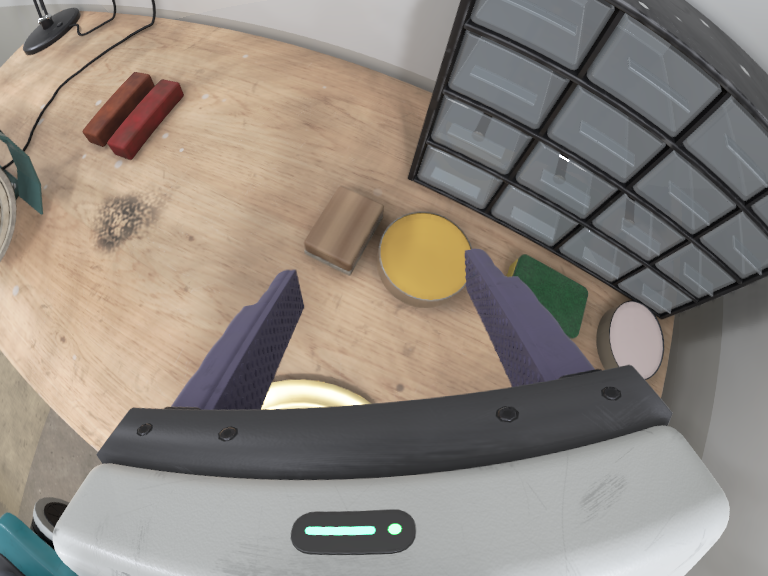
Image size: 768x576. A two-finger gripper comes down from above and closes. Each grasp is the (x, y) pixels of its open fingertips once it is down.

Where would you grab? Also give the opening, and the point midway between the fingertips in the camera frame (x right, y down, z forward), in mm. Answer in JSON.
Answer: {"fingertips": [[314, 217], [376, 248]], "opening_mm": 76, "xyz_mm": [-42, -59, 401]}

